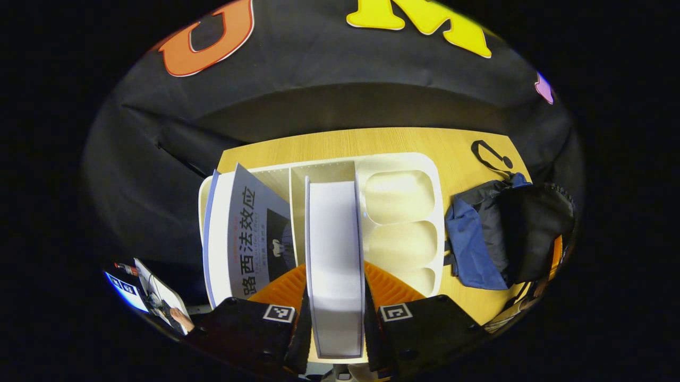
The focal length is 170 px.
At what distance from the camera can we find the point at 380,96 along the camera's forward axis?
337 mm

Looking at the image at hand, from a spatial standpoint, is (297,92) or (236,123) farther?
(236,123)

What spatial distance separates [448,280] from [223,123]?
2.436 feet

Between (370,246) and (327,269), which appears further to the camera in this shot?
(370,246)

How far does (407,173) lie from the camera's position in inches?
7.75

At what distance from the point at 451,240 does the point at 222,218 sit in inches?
15.66

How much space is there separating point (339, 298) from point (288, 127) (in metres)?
0.47

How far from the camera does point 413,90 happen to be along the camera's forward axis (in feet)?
1.00

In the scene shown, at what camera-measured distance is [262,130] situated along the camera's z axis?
42.9 centimetres

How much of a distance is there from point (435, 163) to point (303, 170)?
0.36 metres

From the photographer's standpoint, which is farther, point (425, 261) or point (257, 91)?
point (257, 91)

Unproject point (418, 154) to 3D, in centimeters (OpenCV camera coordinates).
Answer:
(10.3, -5.7, 19.6)

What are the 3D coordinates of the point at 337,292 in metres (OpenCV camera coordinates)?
(-0.001, 0.079, 0.098)

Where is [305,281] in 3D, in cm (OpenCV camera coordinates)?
(-2.4, 7.3, 10.6)

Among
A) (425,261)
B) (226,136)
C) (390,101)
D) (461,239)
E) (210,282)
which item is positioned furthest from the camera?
(226,136)

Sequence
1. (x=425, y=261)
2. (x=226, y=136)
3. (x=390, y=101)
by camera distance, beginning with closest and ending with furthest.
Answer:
(x=425, y=261) → (x=390, y=101) → (x=226, y=136)

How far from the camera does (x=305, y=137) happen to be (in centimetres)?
47.1

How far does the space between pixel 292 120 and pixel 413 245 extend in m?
0.43

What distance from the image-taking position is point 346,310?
0.295ft

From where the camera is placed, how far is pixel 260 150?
18.62 inches

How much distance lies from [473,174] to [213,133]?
0.80 m

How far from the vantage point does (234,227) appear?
123 millimetres

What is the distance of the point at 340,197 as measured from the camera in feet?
0.45
